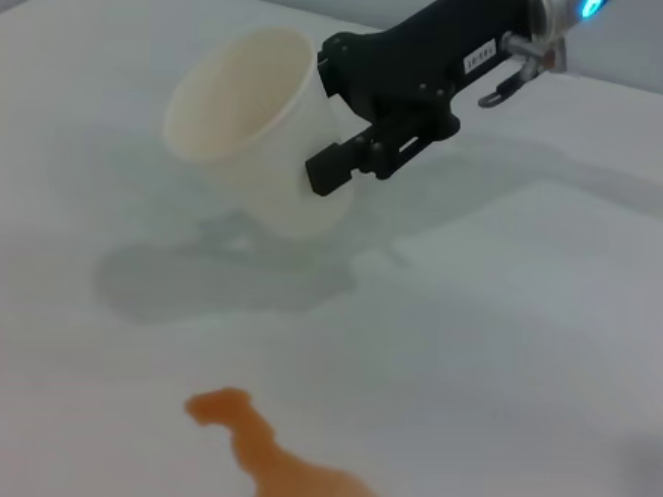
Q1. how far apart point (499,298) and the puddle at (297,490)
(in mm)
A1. 196 millimetres.

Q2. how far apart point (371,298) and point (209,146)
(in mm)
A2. 122 millimetres.

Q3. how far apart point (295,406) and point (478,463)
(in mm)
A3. 82 millimetres.

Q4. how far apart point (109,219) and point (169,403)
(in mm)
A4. 151 millimetres.

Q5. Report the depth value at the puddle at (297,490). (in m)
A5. 0.367 metres.

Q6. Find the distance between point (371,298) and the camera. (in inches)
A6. 19.3 inches.

